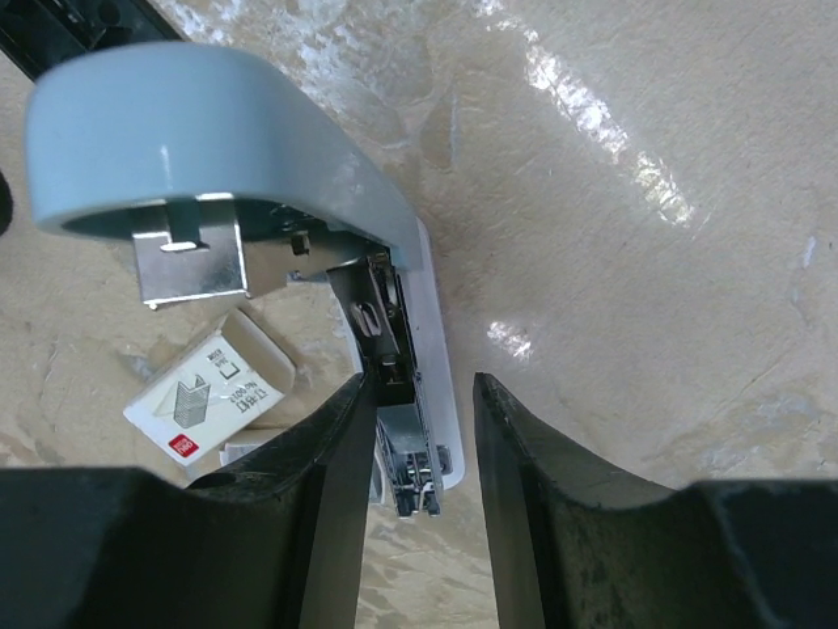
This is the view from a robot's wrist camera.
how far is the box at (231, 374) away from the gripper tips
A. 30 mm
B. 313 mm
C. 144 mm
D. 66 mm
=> D
